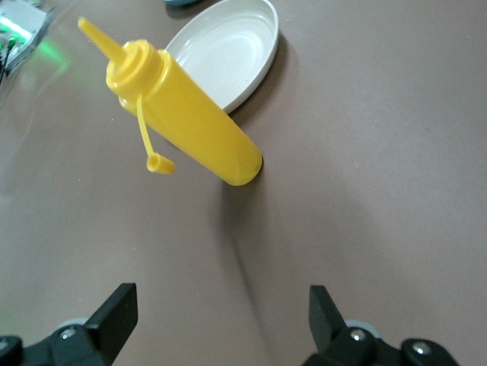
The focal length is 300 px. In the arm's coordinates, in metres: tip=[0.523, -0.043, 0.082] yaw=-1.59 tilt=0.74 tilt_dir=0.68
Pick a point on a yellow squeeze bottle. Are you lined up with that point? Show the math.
Yellow squeeze bottle: pixel (154, 89)
Where the gripper would land if lowered vertically: (284, 298)
Offset right in the image ≈ -0.018 m
Offset up in the image ≈ 0.114 m
Image right, in the arm's axes = (cos(yaw), sin(yaw)) = (cos(-1.59), sin(-1.59)) = (-0.019, -1.000)
Image up, in the arm's axes = (-sin(yaw), cos(yaw)) = (1.000, -0.019)
Move = offset right · image right + offset up · image up = -0.018 · (-0.019, -1.000) + 0.114 · (1.000, -0.019) = (0.114, 0.016) m
Target = tip + move = (0.523, -0.043) + (0.114, 0.016) = (0.637, -0.027) m
Distance to move = √(0.114² + 0.016²) = 0.115 m
Lined up (within 0.02 m)? 0.115 ≥ 0.02, so no
